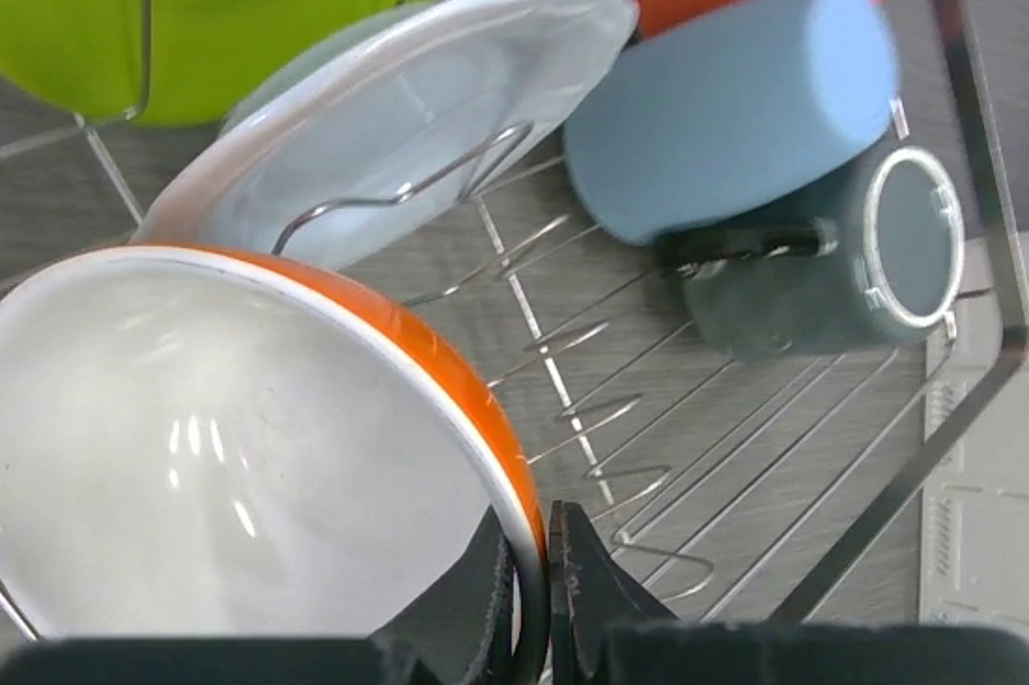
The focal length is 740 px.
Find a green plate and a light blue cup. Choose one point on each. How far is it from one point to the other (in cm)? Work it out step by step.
Green plate: pixel (56, 30), depth ≈ 16.7 cm
Light blue cup: pixel (742, 105), depth ≈ 23.6 cm
Difference across the image ≈ 17.6 cm
Depth difference = 23.6 − 16.7 = 6.9 cm
Straight-line distance = √(difference across the image² + depth difference²) = √(17.6² + 6.9²) = 18.9 cm
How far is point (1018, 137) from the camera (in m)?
0.562
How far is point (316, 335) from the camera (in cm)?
14.7
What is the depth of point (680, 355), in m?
0.380
